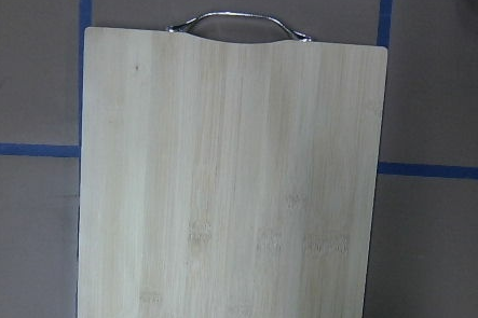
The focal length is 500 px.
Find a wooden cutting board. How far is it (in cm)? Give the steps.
Location: (230, 155)
Edges: (80, 223), (368, 243)
Apparent span = √((368 − 80)² + (243 − 223)²) = 289 px
Real span ≈ 24.2 cm
Distance from the camera = focal length × real span / apparent span = 500 × 24.2 / 289 = 41.9 cm
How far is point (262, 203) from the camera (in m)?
0.41
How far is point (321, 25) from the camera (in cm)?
40.3
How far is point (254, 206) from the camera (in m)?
0.41
